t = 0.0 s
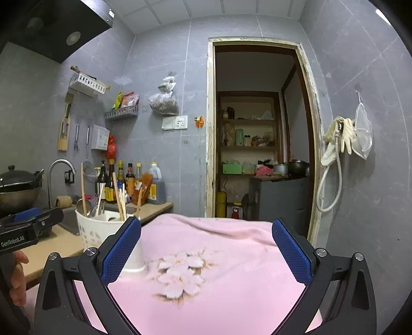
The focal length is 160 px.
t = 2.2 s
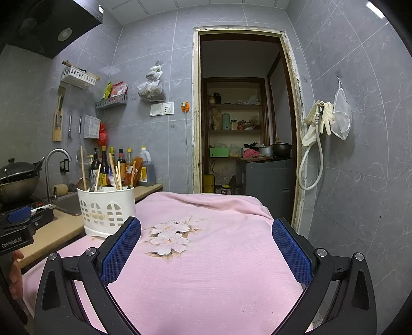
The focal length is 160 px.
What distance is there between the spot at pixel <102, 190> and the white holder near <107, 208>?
Approx. 9.5 cm.
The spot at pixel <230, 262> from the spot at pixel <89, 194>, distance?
Approx. 34.2 cm.
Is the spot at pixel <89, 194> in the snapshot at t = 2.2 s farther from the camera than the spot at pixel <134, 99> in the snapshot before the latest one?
No.
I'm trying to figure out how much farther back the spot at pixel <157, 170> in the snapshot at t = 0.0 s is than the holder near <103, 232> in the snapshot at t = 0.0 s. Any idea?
Approx. 67.8 cm.
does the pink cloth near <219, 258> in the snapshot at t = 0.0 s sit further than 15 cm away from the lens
Yes.
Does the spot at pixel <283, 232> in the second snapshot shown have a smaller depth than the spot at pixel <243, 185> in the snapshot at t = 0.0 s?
Yes.
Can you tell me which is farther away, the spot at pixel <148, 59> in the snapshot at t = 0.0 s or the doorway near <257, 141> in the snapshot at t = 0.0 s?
The doorway near <257, 141> in the snapshot at t = 0.0 s.
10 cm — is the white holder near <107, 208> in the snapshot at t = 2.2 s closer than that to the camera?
No.
